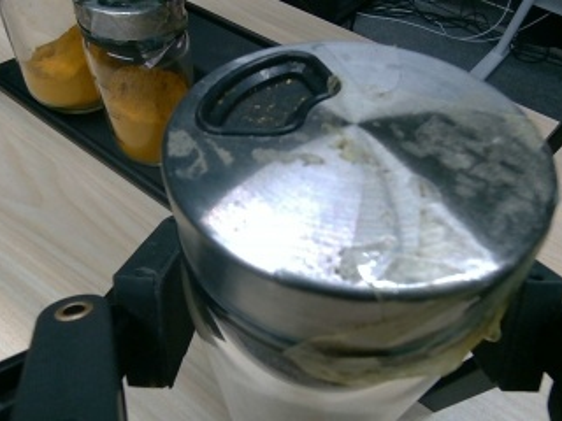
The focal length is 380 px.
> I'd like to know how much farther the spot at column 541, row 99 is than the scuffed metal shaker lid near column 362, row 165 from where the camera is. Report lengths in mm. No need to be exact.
1460 mm
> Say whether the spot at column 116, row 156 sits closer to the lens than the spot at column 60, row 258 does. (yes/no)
No
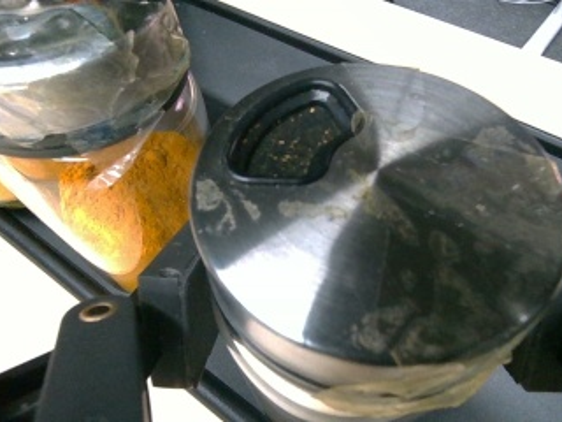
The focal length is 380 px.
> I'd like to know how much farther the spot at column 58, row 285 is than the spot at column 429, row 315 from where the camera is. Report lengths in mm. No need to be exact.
124 mm
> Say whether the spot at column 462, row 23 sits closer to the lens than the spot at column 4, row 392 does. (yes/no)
No
